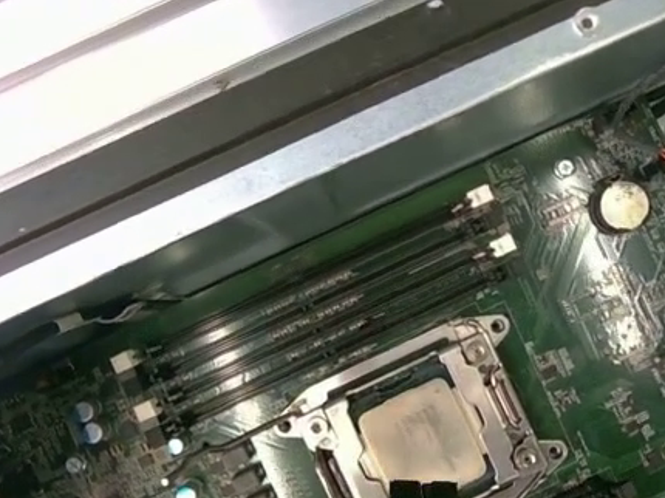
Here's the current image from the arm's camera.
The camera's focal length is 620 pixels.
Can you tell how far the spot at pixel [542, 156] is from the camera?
24.5 cm.

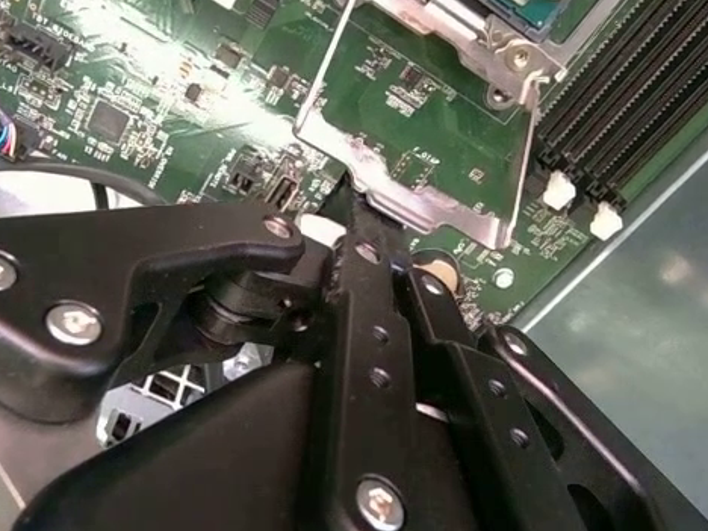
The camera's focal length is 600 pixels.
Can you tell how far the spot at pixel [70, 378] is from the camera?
6.4 cm.

